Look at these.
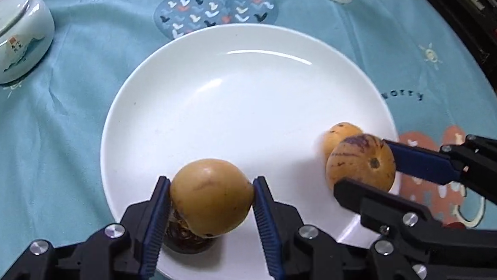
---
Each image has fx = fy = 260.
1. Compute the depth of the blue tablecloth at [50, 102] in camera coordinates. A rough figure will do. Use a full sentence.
The image puts the blue tablecloth at [50, 102] at a depth of 256 millimeters.
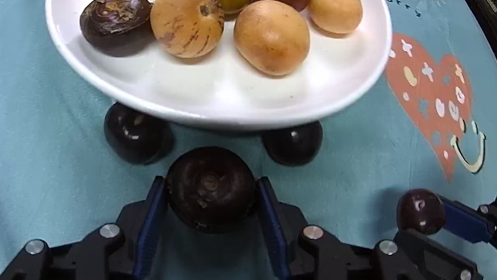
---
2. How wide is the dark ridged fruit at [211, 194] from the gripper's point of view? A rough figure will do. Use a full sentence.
A grasp on the dark ridged fruit at [211, 194] requires a jaw opening of about 39 millimeters.
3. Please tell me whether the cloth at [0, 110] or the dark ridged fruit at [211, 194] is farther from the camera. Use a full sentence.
Seen from the camera, of the cloth at [0, 110] and the dark ridged fruit at [211, 194] the further one is the cloth.
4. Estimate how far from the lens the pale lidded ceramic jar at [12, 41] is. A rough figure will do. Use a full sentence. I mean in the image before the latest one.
Looking through the camera, the pale lidded ceramic jar at [12, 41] is about 239 millimeters away.
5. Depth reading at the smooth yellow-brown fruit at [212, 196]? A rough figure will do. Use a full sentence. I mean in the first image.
The smooth yellow-brown fruit at [212, 196] appears at a camera distance of 104 millimeters.
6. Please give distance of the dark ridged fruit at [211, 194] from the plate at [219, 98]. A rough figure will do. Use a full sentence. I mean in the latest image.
The dark ridged fruit at [211, 194] and the plate at [219, 98] sit about 56 millimeters from each other.
